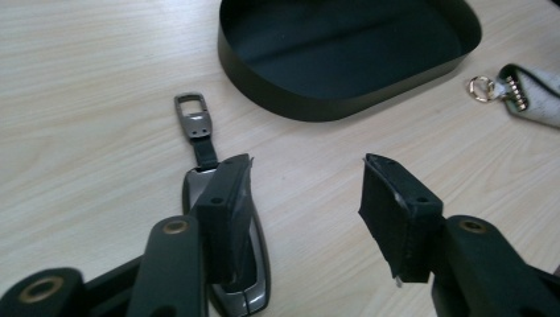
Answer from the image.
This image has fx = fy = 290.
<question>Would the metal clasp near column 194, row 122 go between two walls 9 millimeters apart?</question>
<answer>no</answer>
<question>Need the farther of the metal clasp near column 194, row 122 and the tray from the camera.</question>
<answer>tray</answer>
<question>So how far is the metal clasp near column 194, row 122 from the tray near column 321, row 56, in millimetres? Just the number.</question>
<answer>140</answer>
